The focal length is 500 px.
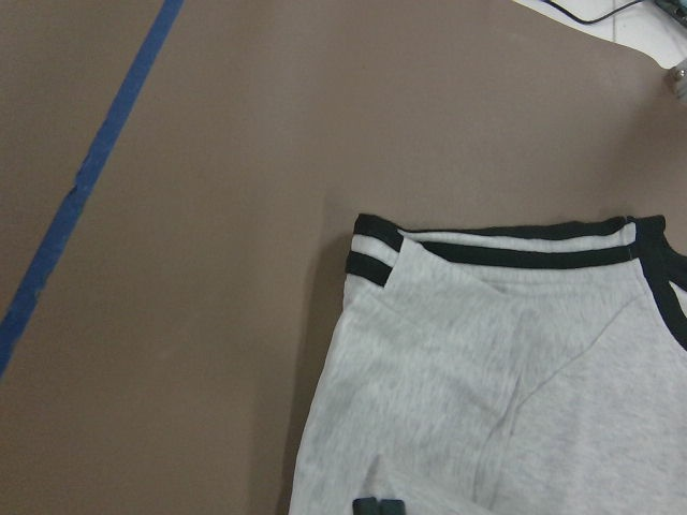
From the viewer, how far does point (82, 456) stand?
0.214 m

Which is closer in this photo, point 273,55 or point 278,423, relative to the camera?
point 278,423

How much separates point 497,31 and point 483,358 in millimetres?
245

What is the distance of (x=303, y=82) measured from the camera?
12.12 inches

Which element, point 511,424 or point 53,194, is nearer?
point 53,194

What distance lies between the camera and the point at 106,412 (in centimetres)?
22.2

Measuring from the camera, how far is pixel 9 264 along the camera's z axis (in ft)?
0.756

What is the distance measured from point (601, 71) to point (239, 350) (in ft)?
1.140

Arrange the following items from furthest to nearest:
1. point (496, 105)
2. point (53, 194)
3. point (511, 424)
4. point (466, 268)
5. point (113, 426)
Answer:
point (496, 105), point (466, 268), point (511, 424), point (53, 194), point (113, 426)

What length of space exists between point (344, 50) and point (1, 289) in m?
0.237

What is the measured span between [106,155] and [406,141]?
17.3cm

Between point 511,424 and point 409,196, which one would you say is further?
point 409,196

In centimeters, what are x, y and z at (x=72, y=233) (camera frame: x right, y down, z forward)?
(-13.2, -1.3, 24.2)

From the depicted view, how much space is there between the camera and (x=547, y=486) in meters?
0.266

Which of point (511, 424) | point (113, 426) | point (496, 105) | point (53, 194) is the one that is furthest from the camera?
point (496, 105)

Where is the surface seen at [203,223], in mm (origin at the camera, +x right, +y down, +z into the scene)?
(-74, -19, 262)

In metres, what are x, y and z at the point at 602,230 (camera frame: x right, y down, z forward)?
(0.172, -0.020, 0.333)

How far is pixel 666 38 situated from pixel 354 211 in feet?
1.809

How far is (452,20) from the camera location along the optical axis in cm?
36.1

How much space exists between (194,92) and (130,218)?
0.084 m

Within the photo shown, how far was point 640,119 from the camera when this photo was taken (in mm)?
383

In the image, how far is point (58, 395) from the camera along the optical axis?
0.219 meters

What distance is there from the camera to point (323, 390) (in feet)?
0.814
